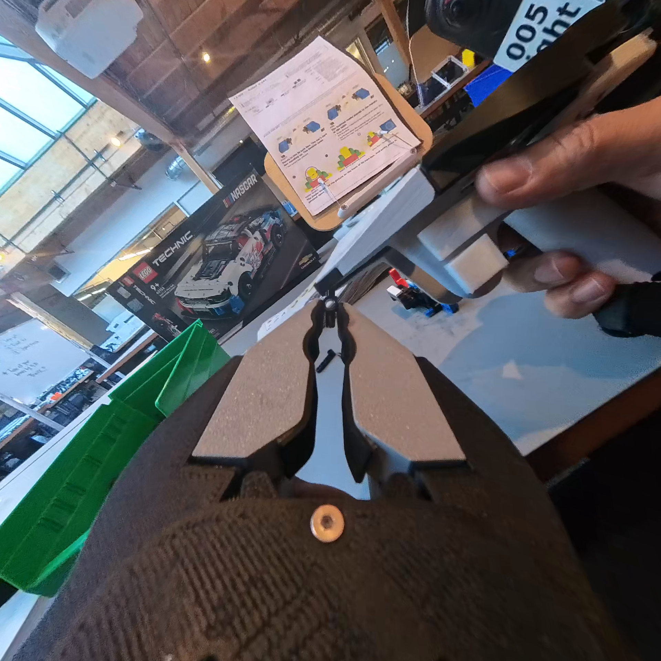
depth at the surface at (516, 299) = 221 millimetres.
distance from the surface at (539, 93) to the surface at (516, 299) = 163 millimetres.
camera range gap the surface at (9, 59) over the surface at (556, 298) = 3382 millimetres.
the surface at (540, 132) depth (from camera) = 107 millimetres.
